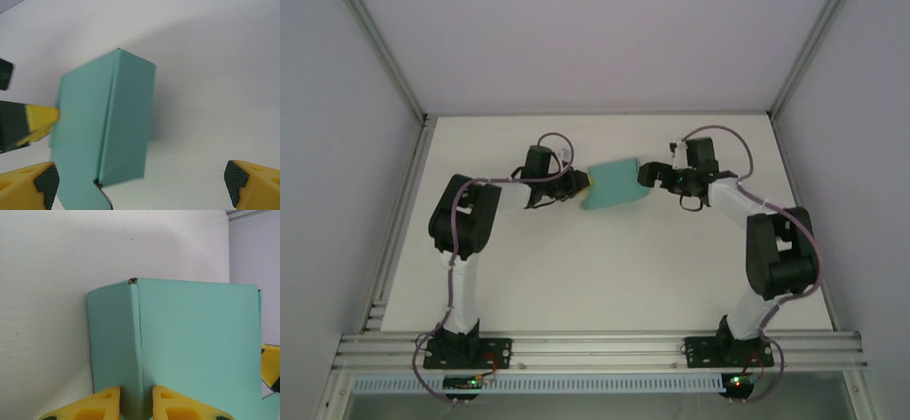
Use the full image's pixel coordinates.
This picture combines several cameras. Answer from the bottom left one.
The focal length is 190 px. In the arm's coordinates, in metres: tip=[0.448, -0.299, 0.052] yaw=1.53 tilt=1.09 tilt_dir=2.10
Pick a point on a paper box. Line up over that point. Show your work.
Paper box: pixel (192, 346)
Going straight down, the gripper lands at: (86, 387)
Gap right in the picture ≈ 0.021 m
Gap up in the picture ≈ 0.024 m
Picture right, in the arm's axes = (cos(yaw), sin(yaw)) = (cos(1.53), sin(1.53)) = (0.041, 0.999)
Picture up, in the arm's axes = (-sin(yaw), cos(yaw)) = (-0.999, 0.041)
Move = gap right × picture right + gap up × picture up = 0.021 × (0.041, 0.999) + 0.024 × (-0.999, 0.041) = (-0.023, 0.022) m
Target = tip + move = (0.448, -0.299) + (-0.023, 0.022) = (0.425, -0.277) m
Distance to move = √((-0.023)² + 0.022²) = 0.032 m
Lined up to begin with (within 0.02 m)? 0.032 ≥ 0.02, so no
